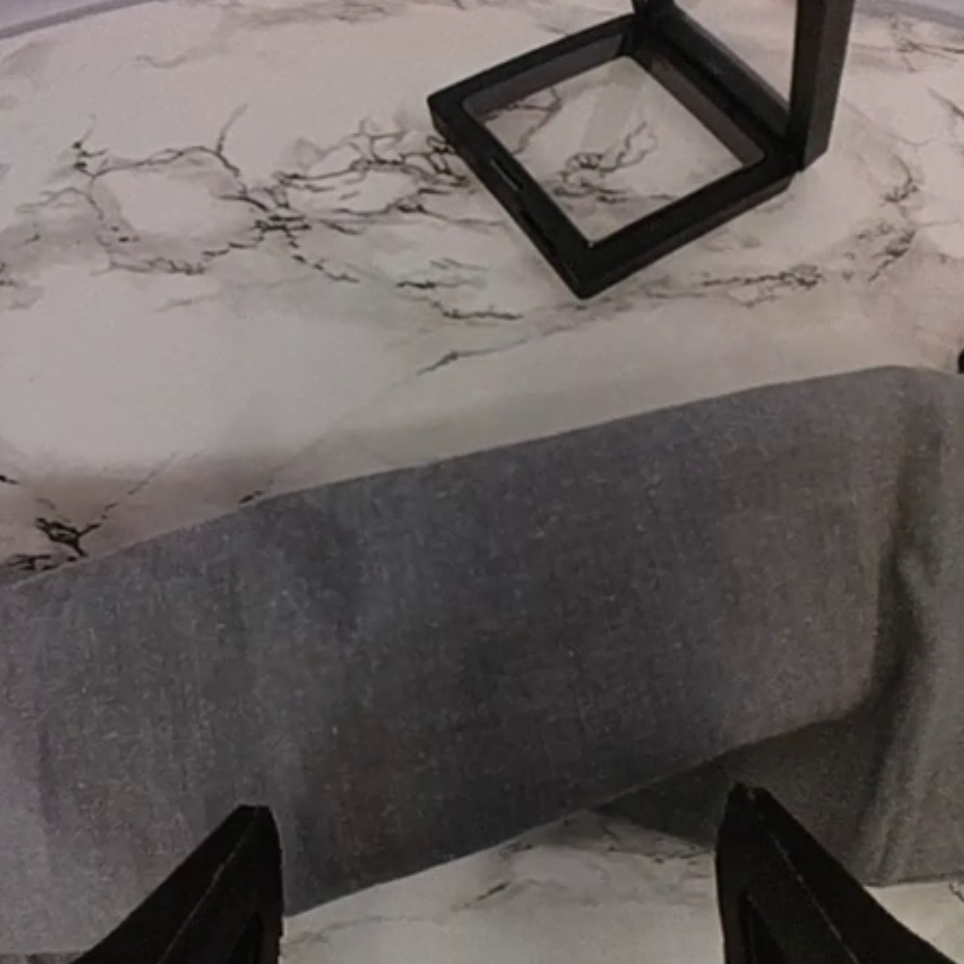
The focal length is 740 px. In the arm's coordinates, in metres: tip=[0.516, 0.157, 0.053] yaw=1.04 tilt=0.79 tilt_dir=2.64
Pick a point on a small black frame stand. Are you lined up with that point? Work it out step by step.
Small black frame stand: pixel (775, 138)
Where the gripper would land if lowered straight down: (494, 834)
Error right in the picture ≈ 0.074 m
Error up in the picture ≈ 0.149 m
Picture right, in the arm's axes = (cos(yaw), sin(yaw)) = (cos(1.04), sin(1.04)) = (0.506, 0.862)
Picture up, in the arm's axes = (-sin(yaw), cos(yaw)) = (-0.862, 0.506)
Move = error right × picture right + error up × picture up = 0.074 × (0.506, 0.862) + 0.149 × (-0.862, 0.506) = (-0.091, 0.139) m
New position = tip + move = (0.516, 0.157) + (-0.091, 0.139) = (0.425, 0.296) m
Length of the move = √((-0.091)² + 0.139²) = 0.166 m
Lined up (within 0.02 m)? 0.166 ≥ 0.02, so no
